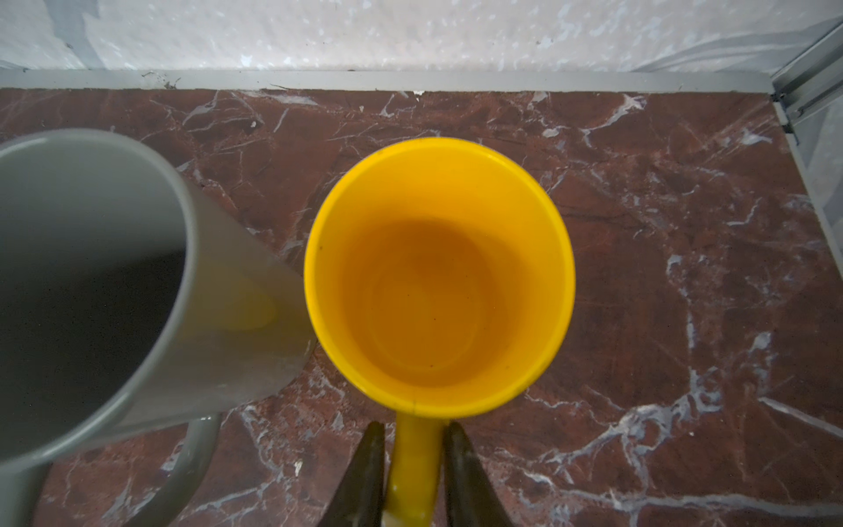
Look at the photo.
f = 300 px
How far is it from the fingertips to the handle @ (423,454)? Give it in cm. Close to 1.6 centimetres.
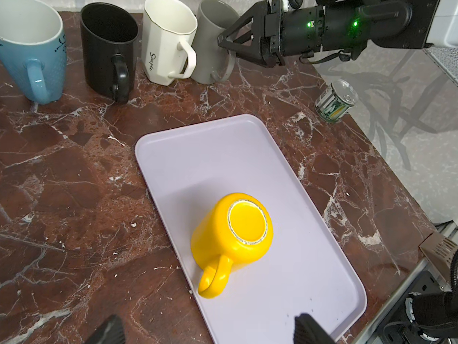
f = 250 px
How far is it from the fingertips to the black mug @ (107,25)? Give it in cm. Close to 43.6 centimetres.
